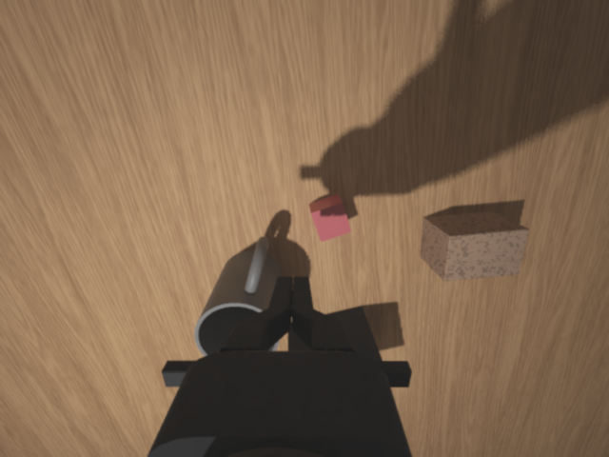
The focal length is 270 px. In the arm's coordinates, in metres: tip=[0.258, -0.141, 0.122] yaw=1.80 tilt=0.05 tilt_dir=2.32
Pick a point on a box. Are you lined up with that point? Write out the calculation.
Box: pixel (472, 246)
Where the gripper would land: (292, 220)
Offset right in the image ~ 0.158 m
Offset up in the image ~ -0.008 m
Image right, in the arm's axes = (cos(yaw), sin(yaw)) = (cos(1.80), sin(1.80)) = (-0.227, 0.974)
Image up, in the arm's axes = (-sin(yaw), cos(yaw)) = (-0.974, -0.227)
Move = offset right * image right + offset up * image up = 0.158 * (-0.227, 0.974) + (-0.008) * (-0.974, -0.227) = (-0.028, 0.156) m
New position = tip + move = (0.258, -0.141) + (-0.028, 0.156) = (0.230, 0.015) m
Length of the move = sqrt((-0.028)**2 + 0.156**2) = 0.158 m
Lined up (within 0.02 m)? 0.158 >= 0.02, so no
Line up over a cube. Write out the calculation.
Cube: pixel (329, 217)
Where the gripper would land: (292, 220)
Offset right in the image ~ 0.034 m
Offset up in the image ~ 0.013 m
Image right, in the arm's axes = (cos(yaw), sin(yaw)) = (cos(1.80), sin(1.80)) = (-0.227, 0.974)
Image up, in the arm's axes = (-sin(yaw), cos(yaw)) = (-0.974, -0.227)
Move = offset right * image right + offset up * image up = 0.034 * (-0.227, 0.974) + 0.013 * (-0.974, -0.227) = (-0.020, 0.030) m
New position = tip + move = (0.258, -0.141) + (-0.020, 0.030) = (0.238, -0.111) m
Length of the move = sqrt((-0.020)**2 + 0.030**2) = 0.036 m
Already lined up (within 0.02 m)? 0.036 >= 0.02, so no
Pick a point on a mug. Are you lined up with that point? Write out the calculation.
Mug: pixel (237, 296)
Where the gripper would land: (292, 220)
Offset right in the image ~ -0.044 m
Offset up in the image ~ -0.035 m
Image right, in the arm's axes = (cos(yaw), sin(yaw)) = (cos(1.80), sin(1.80)) = (-0.227, 0.974)
Image up, in the arm's axes = (-sin(yaw), cos(yaw)) = (-0.974, -0.227)
Move = offset right * image right + offset up * image up = -0.044 * (-0.227, 0.974) + (-0.035) * (-0.974, -0.227) = (0.044, -0.035) m
New position = tip + move = (0.258, -0.141) + (0.044, -0.035) = (0.302, -0.176) m
Length of the move = sqrt(0.044**2 + (-0.035)**2) = 0.056 m
Lined up (within 0.02 m)? 0.056 >= 0.02, so no
